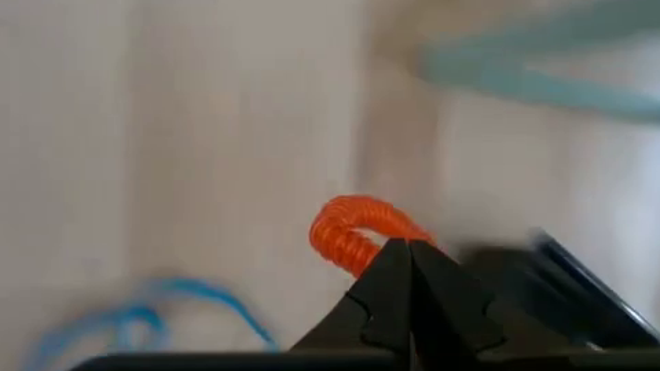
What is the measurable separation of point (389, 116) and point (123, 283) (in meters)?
0.133

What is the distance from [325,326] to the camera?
0.065 metres

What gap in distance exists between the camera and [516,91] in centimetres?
23.5

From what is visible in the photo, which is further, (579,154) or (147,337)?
(579,154)

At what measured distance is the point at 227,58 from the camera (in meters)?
0.181

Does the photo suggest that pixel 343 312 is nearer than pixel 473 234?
Yes

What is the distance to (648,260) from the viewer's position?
0.979 ft

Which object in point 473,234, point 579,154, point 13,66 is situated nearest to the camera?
point 13,66

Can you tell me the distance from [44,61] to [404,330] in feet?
0.521

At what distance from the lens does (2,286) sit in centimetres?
16.7

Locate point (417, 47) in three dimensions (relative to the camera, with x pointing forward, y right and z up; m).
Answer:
(0.210, 0.042, 0.066)

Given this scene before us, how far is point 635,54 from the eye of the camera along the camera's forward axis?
26.4 cm

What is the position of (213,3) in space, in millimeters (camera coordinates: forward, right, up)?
(177, -44, 70)

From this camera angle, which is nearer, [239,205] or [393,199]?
[239,205]

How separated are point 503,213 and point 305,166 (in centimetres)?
12.0

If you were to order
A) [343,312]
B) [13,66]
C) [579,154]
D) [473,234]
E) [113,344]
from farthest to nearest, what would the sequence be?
[579,154] > [473,234] > [113,344] > [13,66] > [343,312]

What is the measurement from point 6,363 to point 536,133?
0.262 meters

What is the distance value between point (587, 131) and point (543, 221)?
62 mm

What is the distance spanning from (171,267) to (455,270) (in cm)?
13.5

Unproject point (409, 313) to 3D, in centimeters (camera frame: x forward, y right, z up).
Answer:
(6.8, 1.2, -2.0)

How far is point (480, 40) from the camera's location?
0.222 metres

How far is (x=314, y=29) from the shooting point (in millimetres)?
191

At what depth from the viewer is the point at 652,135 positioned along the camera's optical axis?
28.1 centimetres
